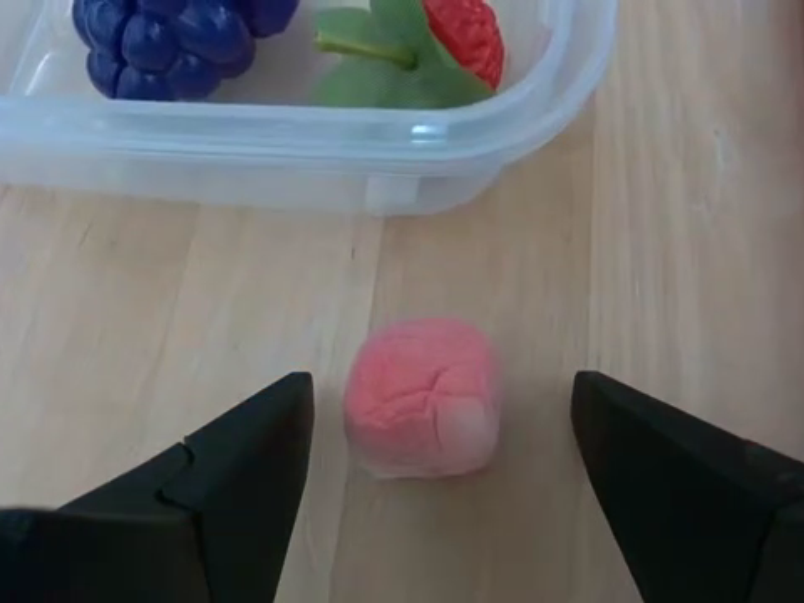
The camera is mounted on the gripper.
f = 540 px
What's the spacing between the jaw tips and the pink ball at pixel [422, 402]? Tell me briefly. Measured at the fingertips, my distance to the pink ball at pixel [422, 402] is 2.1 centimetres.
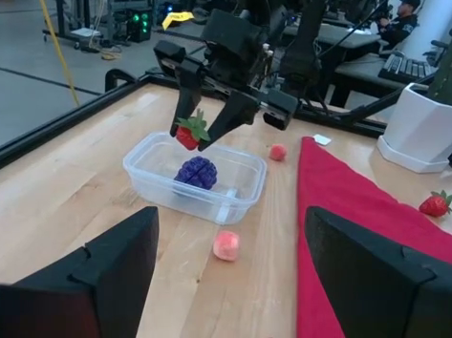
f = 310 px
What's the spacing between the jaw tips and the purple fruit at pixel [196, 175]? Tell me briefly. Measured at the fingertips, my distance to the purple fruit at pixel [196, 175] is 29.0 centimetres.
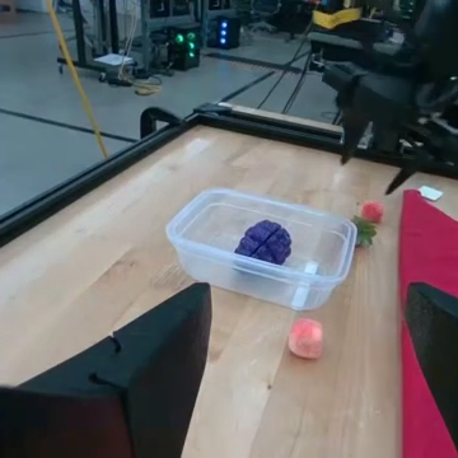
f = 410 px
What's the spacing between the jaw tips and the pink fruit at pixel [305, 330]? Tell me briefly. Measured at the fingertips, my distance to the pink fruit at pixel [305, 330] is 22.6 centimetres.
